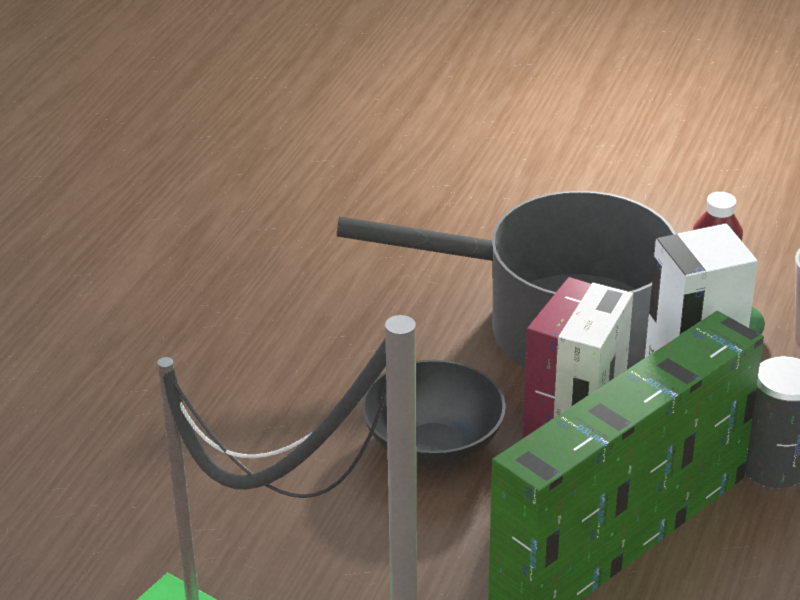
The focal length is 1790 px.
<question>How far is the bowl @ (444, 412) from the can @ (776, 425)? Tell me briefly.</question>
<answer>About 0.35 meters apart.</answer>
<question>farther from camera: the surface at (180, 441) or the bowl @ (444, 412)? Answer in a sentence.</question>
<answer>My answer is the bowl @ (444, 412).</answer>
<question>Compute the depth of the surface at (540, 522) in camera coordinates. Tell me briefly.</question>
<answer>Approximately 1.54 meters.</answer>
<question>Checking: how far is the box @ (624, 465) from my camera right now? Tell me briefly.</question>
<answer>1.60 meters or so.</answer>
